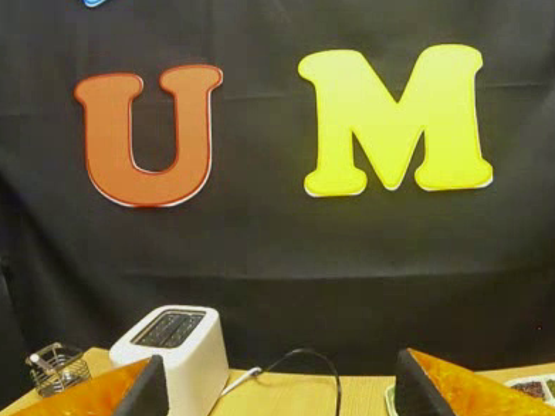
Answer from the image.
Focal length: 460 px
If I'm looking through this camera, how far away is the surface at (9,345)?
83.8 centimetres.
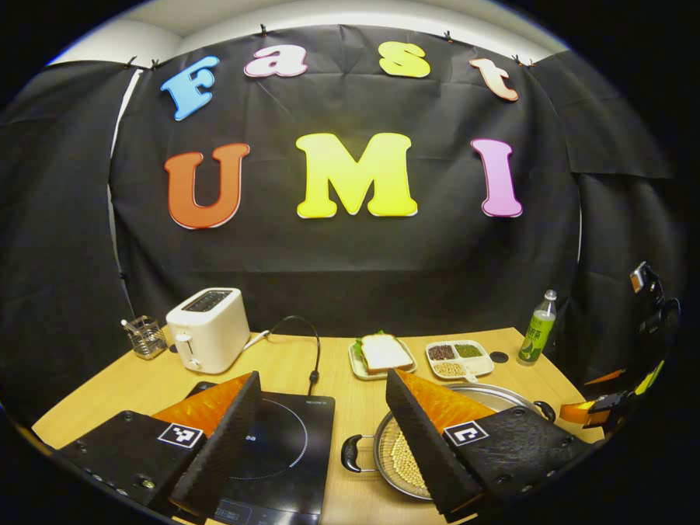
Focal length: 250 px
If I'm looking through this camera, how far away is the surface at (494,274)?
68.1 centimetres.
